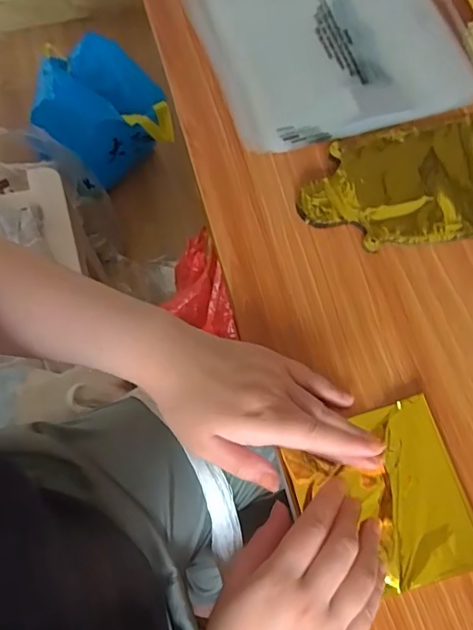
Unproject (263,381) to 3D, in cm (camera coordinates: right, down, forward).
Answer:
(1.9, 4.7, 32.6)

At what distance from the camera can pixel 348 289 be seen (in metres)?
0.395

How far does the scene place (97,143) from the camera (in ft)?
4.385

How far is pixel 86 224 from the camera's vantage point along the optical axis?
4.049 feet

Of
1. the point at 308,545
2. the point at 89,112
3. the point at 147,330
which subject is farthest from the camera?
the point at 89,112

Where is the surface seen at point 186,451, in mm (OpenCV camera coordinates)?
(-57, 161, 552)

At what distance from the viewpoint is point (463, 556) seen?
0.294 metres

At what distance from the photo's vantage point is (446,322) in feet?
1.224

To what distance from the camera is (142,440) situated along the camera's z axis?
1.788 ft

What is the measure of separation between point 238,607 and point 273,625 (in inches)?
0.95

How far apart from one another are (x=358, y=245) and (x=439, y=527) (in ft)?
0.751

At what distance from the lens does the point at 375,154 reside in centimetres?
45.1

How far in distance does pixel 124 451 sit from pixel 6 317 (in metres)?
0.240

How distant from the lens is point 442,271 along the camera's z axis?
393 mm

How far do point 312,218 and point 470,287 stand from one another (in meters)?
0.139

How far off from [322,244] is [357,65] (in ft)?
0.635

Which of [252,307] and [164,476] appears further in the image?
[164,476]

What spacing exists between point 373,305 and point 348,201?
96 mm

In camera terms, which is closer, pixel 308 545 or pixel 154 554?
pixel 308 545

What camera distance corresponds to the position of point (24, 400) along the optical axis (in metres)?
0.663

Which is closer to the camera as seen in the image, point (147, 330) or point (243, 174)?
point (147, 330)

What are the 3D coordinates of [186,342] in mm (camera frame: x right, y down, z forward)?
(-33, 22, 340)

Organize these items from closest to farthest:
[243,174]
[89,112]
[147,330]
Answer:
[147,330], [243,174], [89,112]
